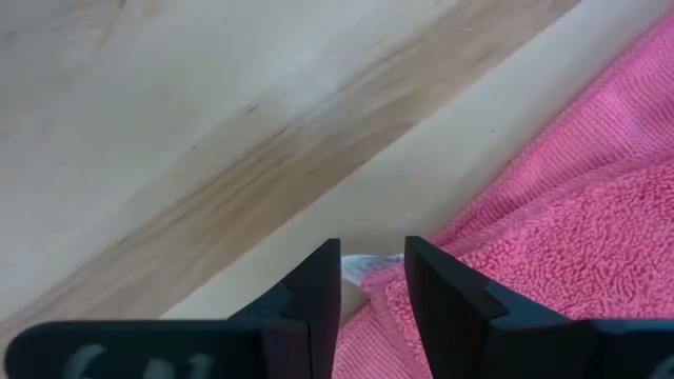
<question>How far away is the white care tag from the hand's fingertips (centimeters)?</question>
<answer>2 cm</answer>
